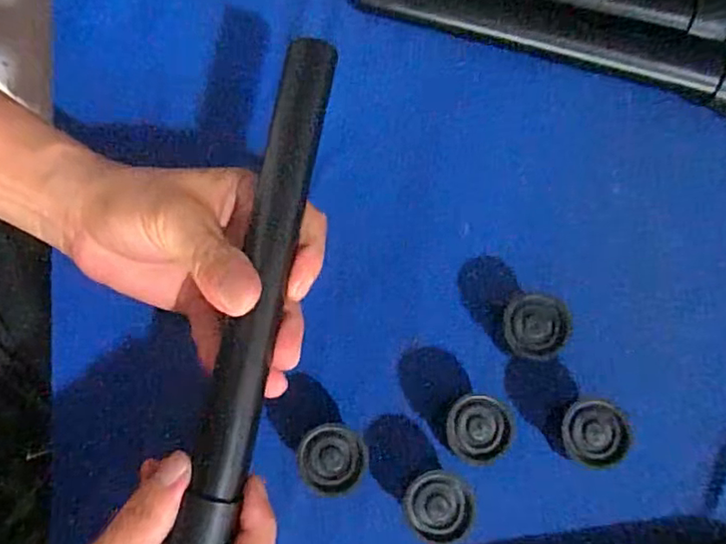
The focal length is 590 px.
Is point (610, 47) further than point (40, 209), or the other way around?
point (610, 47)

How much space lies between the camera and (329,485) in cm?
29.4

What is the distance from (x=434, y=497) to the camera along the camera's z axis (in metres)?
0.296

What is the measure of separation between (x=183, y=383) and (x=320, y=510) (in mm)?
153

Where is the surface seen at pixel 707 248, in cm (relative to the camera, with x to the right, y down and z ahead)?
(20.0, -1.3, 36.4)

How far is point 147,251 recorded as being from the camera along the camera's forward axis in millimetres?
278

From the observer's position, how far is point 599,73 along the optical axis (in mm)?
371

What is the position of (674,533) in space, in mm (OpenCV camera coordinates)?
(162, 137, 323)

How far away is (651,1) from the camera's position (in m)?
0.368

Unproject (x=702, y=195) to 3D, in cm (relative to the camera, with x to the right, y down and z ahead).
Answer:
(19.8, -4.5, 36.7)

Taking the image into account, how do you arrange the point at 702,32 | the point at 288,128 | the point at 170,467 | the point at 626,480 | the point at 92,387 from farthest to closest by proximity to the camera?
the point at 92,387 > the point at 702,32 > the point at 626,480 > the point at 288,128 > the point at 170,467

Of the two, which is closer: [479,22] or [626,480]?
[626,480]

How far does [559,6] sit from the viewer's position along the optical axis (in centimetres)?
36.8

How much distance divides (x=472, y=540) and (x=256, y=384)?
149 mm

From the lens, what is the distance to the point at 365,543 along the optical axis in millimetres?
323

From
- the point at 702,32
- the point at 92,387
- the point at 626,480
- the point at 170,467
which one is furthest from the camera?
the point at 92,387

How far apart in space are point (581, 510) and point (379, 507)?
109mm

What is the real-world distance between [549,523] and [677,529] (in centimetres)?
6.4

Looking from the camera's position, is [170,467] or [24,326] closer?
[170,467]

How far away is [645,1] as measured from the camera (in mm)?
368

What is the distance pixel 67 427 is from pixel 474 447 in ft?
0.904

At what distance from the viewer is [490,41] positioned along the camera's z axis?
371mm

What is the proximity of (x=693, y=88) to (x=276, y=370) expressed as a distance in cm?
29.3
